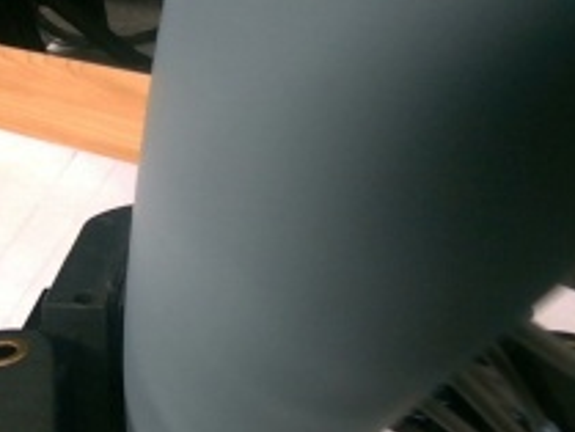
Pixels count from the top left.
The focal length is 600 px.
is the camera less than 700 mm away from the spot at pixel x=103, y=42
Yes or no? No
what is distance of the spot at pixel x=59, y=238 to the camera
Use millimetres. 335 mm
Need the farther of the spot at pixel x=78, y=78 and the spot at pixel x=75, y=411 from the camera. The spot at pixel x=78, y=78
What distance separates the spot at pixel x=59, y=427 from the camera? Use millimetres. 61 mm
Length of the straight line joining the spot at pixel x=59, y=238 and the spot at pixel x=75, y=411? Use millimetres. 281 mm
